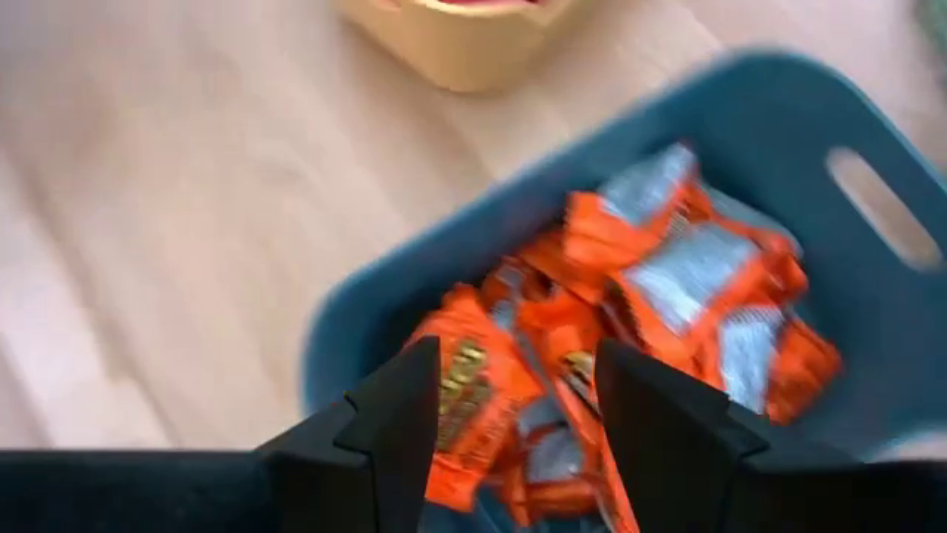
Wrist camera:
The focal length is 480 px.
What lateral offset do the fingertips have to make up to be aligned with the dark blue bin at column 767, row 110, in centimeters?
Around 9.7 cm to the right.
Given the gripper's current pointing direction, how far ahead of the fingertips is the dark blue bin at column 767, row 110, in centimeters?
Something like 9.0 cm.
